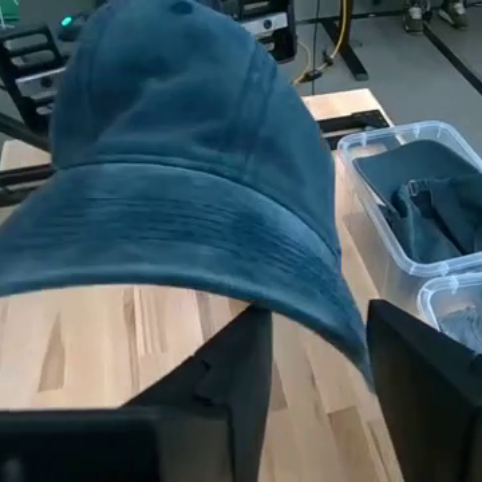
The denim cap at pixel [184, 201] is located 46 mm from the end effector's fingertips.
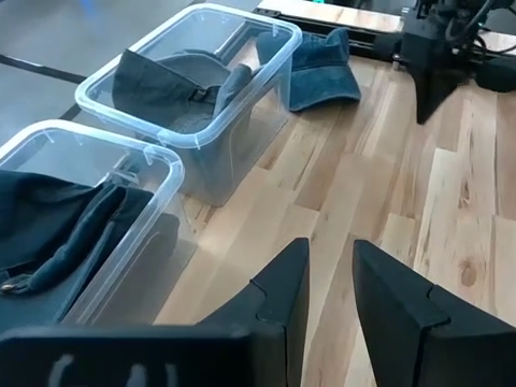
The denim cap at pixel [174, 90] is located 433 mm from the end effector's fingertips.
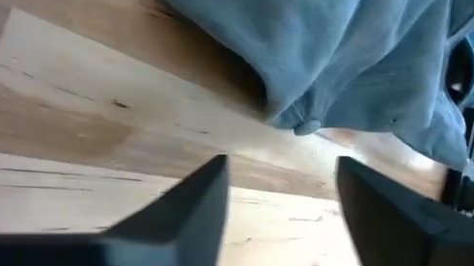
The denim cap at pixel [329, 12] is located 66 mm from the end effector's fingertips.
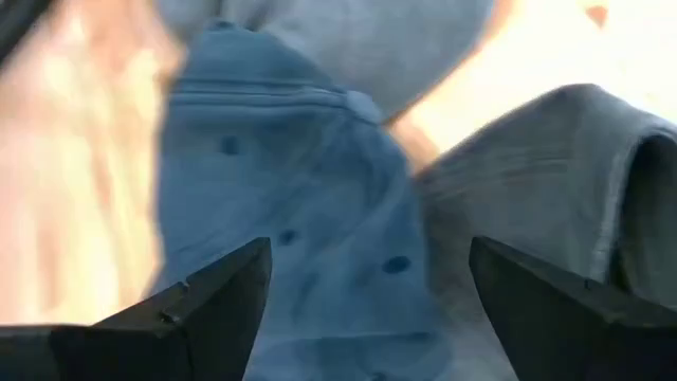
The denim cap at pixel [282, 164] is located 67 mm from the end effector's fingertips.
